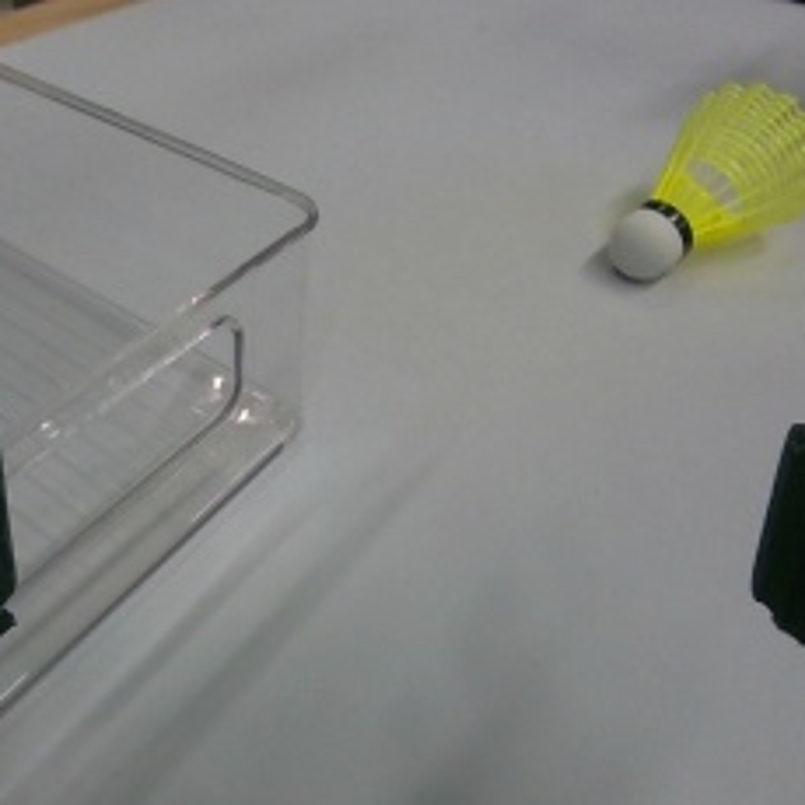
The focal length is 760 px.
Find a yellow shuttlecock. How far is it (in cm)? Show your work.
Pixel: (747, 173)
Opposite edges: (687, 125), (735, 237)
Span in pixels = sqrt((735 - 687)^2 + (237 - 125)^2) = 122 px
True span: about 5.0 cm
Depth = focal length * true span / span in pixels = 760 * 5.0 / 122 = 31.1 cm
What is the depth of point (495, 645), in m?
0.197
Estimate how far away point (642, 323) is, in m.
0.289
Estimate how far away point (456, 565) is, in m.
0.212
